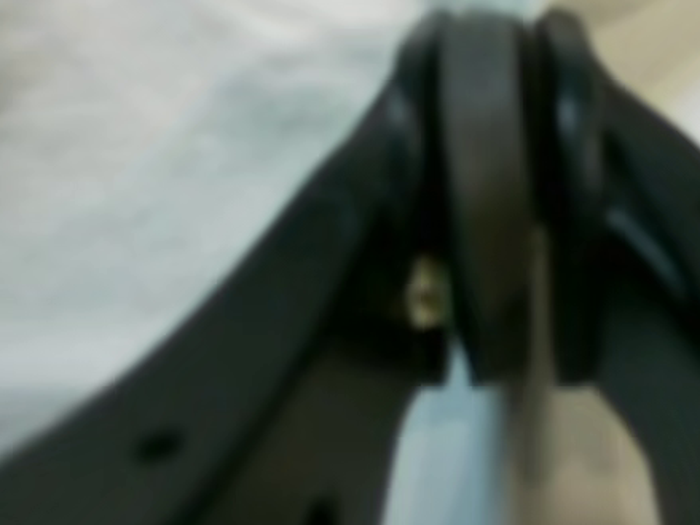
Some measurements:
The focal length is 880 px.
**Straight-line distance, pixel 233,415 to pixel 233,350? (in centimeters) Answer in JSON.**
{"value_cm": 0.7}

**Pixel 144,471 — depth? (in centimeters) Answer in JSON.**
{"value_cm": 6.2}

**please estimate depth for pixel 7,490
(in centimeters) Answer in JSON.**
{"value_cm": 6.2}

**What is the distance between the camera and pixel 222,334? (in centimeters) Answer in JSON.**
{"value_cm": 7.5}

**If you measured straight from pixel 144,471 to pixel 222,334 with a ruler, what would you get? (in centimeters) Answer in JSON.**
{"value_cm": 1.5}

**Please tell me the depth of pixel 350,252 as seen from the camera. (in centimeters) Answer in JSON.**
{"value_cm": 8.1}

